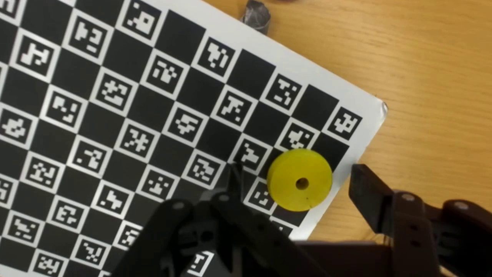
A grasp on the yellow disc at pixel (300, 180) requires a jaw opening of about 3.7 centimeters.
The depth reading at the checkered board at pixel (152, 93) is 15.0 centimeters.
